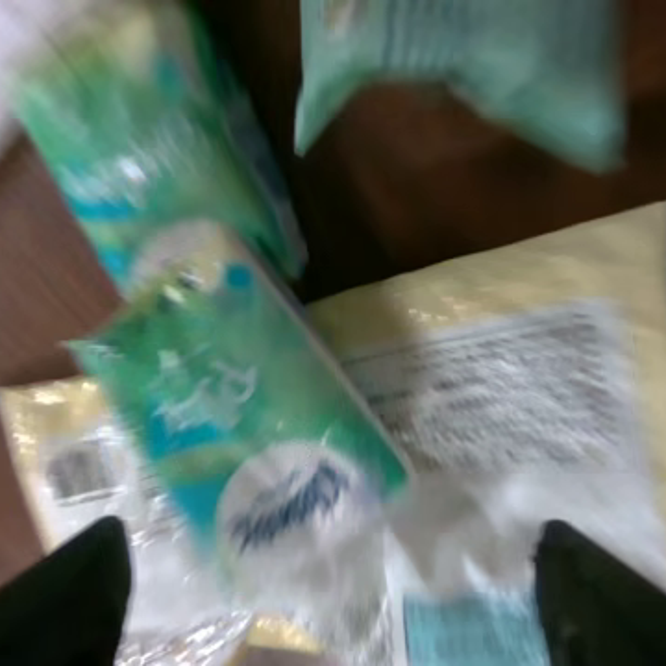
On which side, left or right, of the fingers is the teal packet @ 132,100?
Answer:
left
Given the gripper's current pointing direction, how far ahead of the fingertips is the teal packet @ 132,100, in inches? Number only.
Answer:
3.1
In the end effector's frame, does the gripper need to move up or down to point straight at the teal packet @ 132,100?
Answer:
up
